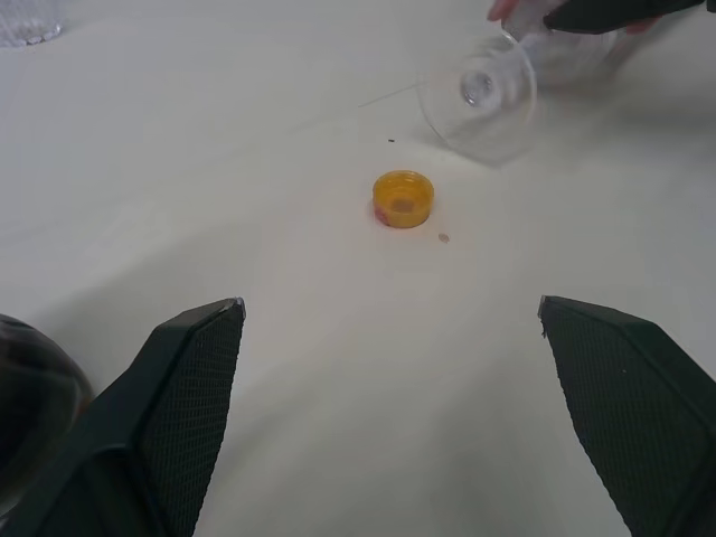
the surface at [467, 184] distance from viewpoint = 23.2 centimetres.
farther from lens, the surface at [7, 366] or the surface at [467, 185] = The surface at [467, 185].
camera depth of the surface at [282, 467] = 12.9 centimetres.
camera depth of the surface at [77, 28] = 38.5 centimetres.
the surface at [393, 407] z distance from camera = 14.7 centimetres.
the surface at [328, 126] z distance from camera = 27.1 centimetres.
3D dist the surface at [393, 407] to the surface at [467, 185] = 13.2 centimetres.
